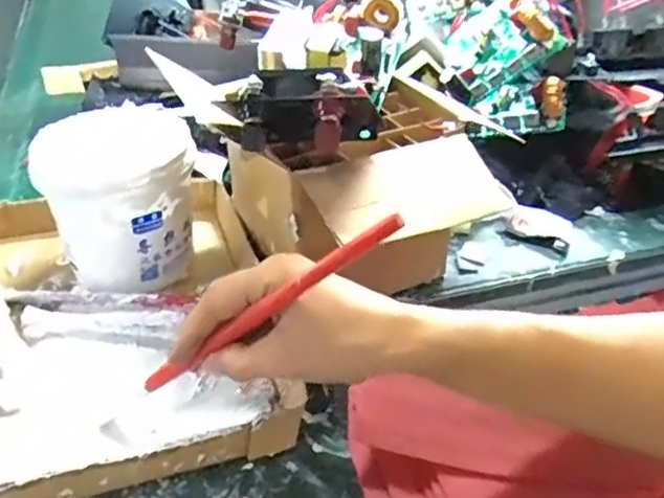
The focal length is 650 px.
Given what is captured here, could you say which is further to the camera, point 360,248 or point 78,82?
point 78,82

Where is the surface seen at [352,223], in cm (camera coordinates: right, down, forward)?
(1.3, -1.7, 41.6)

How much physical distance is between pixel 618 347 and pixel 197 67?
0.567m

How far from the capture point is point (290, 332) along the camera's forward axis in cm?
34.3

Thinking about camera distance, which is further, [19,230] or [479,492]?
[479,492]

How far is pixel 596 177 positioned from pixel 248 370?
0.456 m

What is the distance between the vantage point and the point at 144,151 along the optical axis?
52.2cm

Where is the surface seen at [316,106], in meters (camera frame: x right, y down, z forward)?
(-0.009, -0.086, 0.388)

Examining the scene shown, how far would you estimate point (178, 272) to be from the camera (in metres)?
0.554

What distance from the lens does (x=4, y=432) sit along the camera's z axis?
1.415ft

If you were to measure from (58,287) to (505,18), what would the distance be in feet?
1.645

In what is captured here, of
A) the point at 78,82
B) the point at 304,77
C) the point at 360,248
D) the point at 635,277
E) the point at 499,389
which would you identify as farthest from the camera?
the point at 78,82

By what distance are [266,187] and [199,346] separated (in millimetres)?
171

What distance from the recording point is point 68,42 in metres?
1.031

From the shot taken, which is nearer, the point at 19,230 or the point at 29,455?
the point at 29,455

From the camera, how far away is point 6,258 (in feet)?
1.879

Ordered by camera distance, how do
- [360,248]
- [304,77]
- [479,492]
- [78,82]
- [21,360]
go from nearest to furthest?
[360,248], [304,77], [21,360], [78,82], [479,492]

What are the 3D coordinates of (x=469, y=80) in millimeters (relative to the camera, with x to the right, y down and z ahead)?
(141, -173, 660)

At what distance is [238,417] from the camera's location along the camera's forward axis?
0.446 m

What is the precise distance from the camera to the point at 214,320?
1.205ft

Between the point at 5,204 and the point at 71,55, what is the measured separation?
47.3 cm

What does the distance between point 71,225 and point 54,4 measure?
2.771 feet

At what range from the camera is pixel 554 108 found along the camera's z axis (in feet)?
2.109
